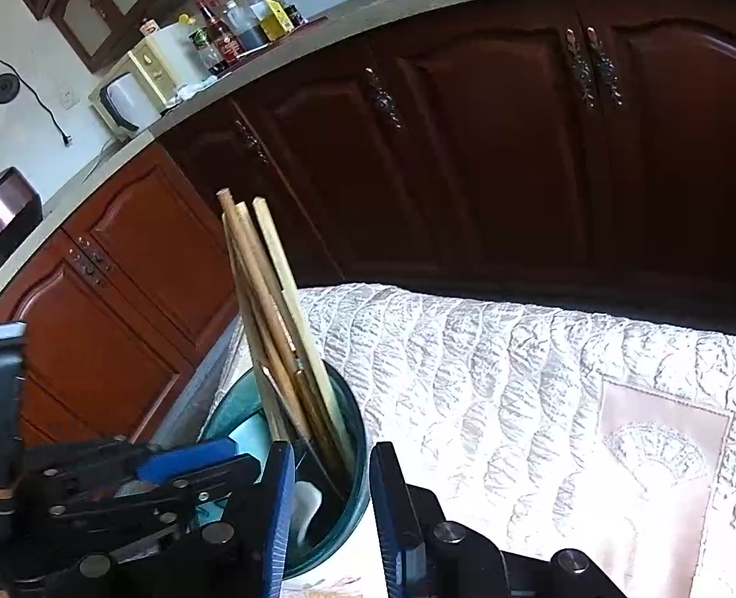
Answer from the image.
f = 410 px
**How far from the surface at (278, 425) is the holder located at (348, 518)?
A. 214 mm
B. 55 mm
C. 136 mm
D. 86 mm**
D

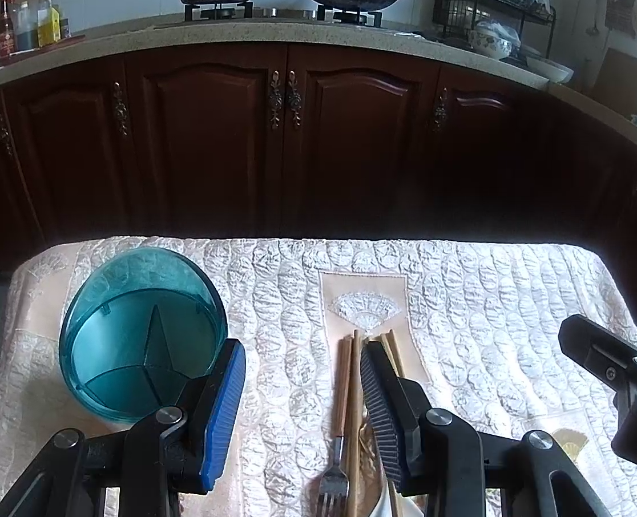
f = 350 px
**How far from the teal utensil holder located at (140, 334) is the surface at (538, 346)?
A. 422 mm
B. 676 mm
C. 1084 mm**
A

